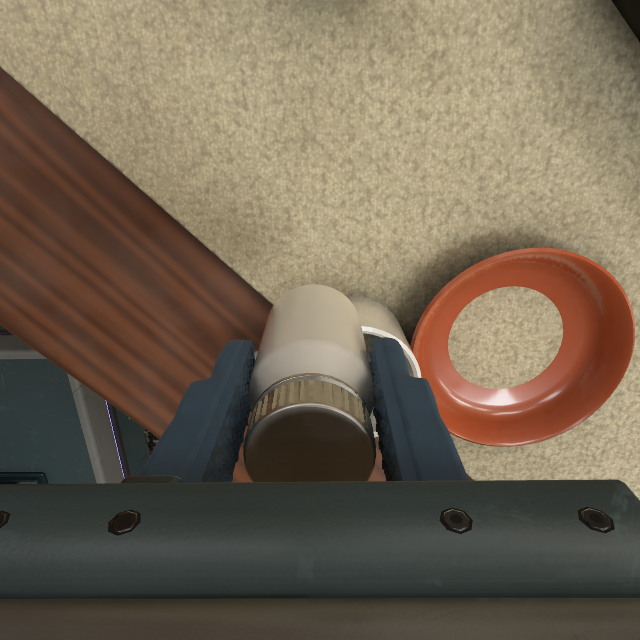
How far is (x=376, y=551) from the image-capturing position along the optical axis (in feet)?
0.203

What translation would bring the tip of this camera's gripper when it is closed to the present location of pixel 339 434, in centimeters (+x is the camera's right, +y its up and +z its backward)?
(0.8, -1.4, 4.9)

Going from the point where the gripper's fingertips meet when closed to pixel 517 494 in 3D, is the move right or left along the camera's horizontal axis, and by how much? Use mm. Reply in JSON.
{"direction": "right", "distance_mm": 34}

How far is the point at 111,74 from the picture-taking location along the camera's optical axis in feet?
0.808

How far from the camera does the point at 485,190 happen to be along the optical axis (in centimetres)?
26.6

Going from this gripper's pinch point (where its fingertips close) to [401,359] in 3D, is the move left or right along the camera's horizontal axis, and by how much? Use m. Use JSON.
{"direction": "right", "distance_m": 0.029}

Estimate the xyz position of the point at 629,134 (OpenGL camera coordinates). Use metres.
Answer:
(0.177, 0.106, -0.253)

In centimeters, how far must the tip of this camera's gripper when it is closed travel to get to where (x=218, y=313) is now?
16.4

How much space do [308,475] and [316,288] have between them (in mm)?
85

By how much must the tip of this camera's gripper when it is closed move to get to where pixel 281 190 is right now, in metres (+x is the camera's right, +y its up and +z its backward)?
(-0.021, 0.095, -0.105)

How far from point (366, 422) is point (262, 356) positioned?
0.138ft

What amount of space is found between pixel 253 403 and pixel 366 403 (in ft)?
0.117

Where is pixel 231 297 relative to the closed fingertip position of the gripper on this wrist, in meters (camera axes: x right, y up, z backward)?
(-0.059, 0.031, -0.143)

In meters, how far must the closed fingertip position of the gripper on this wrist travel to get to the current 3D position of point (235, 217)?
0.146

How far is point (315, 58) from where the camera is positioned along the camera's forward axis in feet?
0.792

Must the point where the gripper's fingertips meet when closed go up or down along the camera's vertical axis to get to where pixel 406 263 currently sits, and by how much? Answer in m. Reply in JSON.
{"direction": "up", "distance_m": 0.052}

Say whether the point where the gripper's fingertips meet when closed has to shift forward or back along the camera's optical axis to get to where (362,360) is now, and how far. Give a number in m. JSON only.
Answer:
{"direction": "back", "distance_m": 0.022}

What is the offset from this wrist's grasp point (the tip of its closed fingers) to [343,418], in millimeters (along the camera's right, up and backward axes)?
(9, -9, 51)

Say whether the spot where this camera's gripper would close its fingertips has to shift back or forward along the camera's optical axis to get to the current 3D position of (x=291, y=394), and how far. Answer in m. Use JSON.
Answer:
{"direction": "back", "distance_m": 0.048}

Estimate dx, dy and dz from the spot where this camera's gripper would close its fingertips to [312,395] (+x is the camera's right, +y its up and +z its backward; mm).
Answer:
(1, -4, 50)
